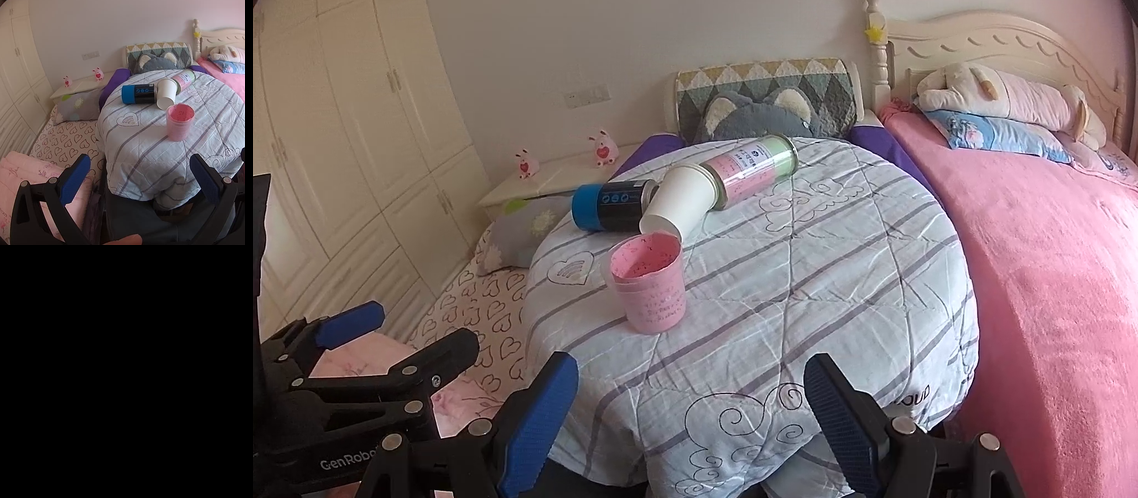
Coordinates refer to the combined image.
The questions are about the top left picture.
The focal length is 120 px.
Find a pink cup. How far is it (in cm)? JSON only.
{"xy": [178, 124], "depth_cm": 23.8}
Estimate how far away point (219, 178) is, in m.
0.07
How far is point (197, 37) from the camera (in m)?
0.99
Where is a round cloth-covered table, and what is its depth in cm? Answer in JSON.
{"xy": [209, 116], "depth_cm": 31.9}
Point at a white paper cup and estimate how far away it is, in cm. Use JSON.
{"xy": [166, 96], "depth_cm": 33.6}
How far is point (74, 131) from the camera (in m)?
1.00
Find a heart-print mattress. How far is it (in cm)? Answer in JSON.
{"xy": [64, 136], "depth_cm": 97.9}
